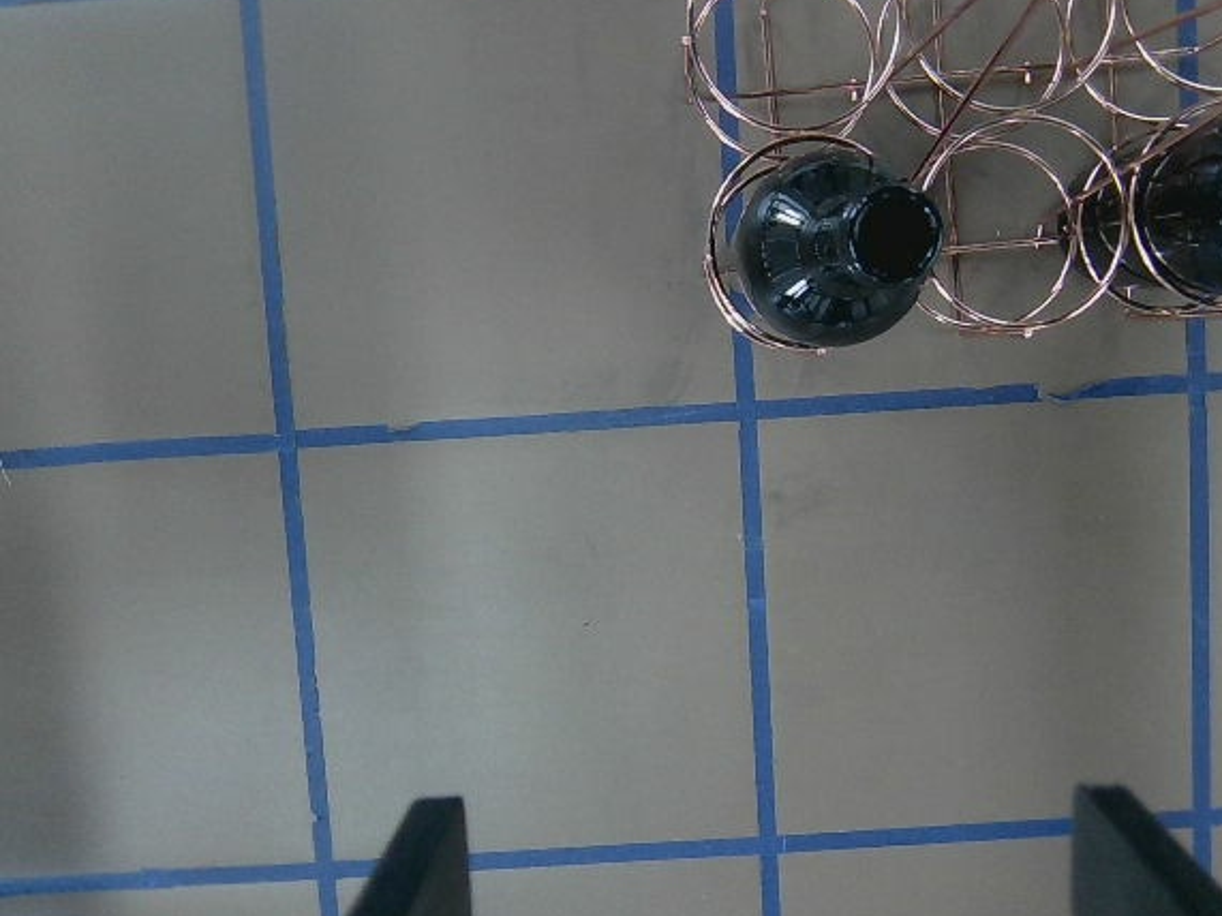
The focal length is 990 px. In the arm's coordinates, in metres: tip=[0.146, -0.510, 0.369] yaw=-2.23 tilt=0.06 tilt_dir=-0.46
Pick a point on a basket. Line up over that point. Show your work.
Basket: at (964, 63)
Going straight down, the gripper lands at: (724, 536)
Gap right in the image ≈ 0.125 m
Gap up in the image ≈ 0.241 m
Image right, in the arm's axes = (cos(yaw), sin(yaw)) = (cos(-2.23), sin(-2.23)) = (-0.612, -0.790)
Image up, in the arm's axes = (-sin(yaw), cos(yaw)) = (0.790, -0.612)
Move = gap right · image right + gap up · image up = 0.125 · (-0.612, -0.790) + 0.241 · (0.790, -0.612) = (0.114, -0.246) m
Target = tip + move = (0.146, -0.510) + (0.114, -0.246) = (0.260, -0.756) m
Distance to move = √(0.114² + (-0.246)²) = 0.271 m
Lined up to begin with (within 0.02 m)? 0.271 ≥ 0.02, so no
